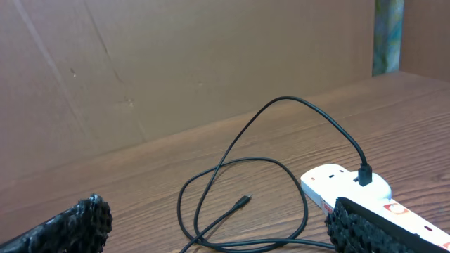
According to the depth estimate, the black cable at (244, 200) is 339 millimetres from the camera.
